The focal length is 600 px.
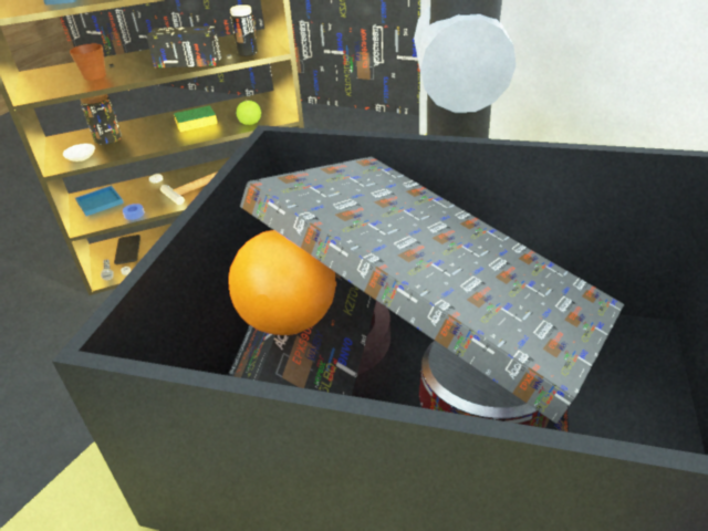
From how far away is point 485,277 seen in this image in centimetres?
38.6

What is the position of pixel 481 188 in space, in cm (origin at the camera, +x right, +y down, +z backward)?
(11.1, -6.7, -52.2)

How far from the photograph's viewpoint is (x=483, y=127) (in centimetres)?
65.9

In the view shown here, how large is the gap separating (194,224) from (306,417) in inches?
7.86

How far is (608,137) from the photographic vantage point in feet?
2.52

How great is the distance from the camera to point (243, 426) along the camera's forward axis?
0.32m

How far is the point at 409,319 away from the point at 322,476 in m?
0.10

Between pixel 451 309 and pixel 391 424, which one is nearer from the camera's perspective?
pixel 391 424

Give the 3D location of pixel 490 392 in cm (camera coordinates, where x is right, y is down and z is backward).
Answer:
(8.2, 7.6, -36.1)

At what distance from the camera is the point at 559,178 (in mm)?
498

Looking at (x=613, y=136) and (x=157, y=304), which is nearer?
(x=157, y=304)

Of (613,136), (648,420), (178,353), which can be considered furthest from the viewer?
(613,136)

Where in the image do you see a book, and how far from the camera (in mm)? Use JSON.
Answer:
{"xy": [445, 274], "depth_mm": 368}

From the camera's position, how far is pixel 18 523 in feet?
1.43

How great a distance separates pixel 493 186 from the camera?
51.8 cm

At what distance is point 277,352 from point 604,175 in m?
0.30

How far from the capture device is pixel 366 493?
0.33 metres

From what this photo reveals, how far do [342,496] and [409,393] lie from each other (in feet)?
0.60
